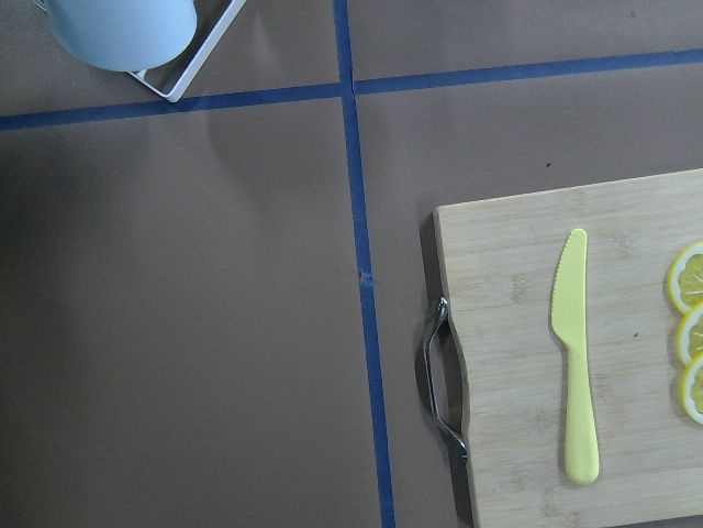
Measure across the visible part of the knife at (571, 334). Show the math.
True size ~ 17.1 cm
Edges: (566, 239), (580, 484)
Apparent size = sqrt((580 - 566)**2 + (484 - 239)**2) = 245 px
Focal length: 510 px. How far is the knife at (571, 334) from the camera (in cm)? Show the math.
Depth = focal length * true size / apparent size = 510 * 17.1 / 245 = 35.6 cm
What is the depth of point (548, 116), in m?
0.363
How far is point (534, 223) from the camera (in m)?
0.352
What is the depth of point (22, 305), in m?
0.366
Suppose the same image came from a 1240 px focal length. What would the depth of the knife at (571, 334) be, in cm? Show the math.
Depth = focal length * true size / apparent size = 1240 * 17.1 / 245 = 86.5 cm
